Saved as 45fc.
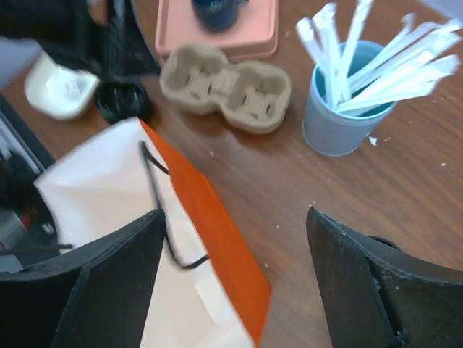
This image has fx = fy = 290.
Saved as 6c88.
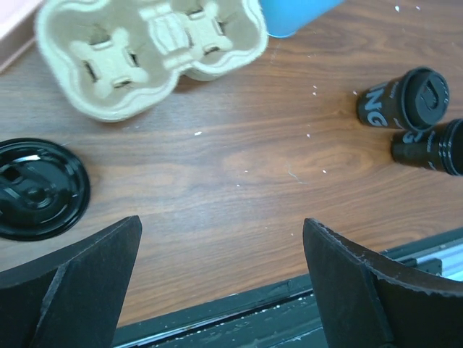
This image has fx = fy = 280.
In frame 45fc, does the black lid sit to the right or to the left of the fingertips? left
